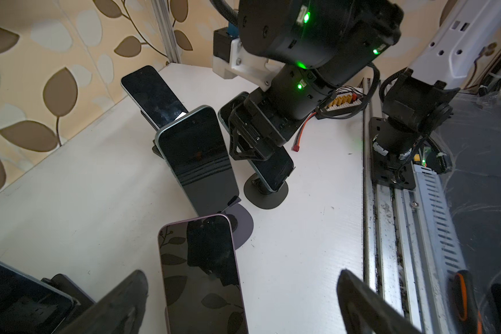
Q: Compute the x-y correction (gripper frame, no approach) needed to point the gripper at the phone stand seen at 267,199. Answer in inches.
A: 1.8 inches to the right and 4.6 inches down.
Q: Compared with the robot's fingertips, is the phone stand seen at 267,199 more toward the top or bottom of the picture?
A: Top.
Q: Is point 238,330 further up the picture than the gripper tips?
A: No.
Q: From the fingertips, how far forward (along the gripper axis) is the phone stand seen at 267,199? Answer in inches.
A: 9.1 inches.
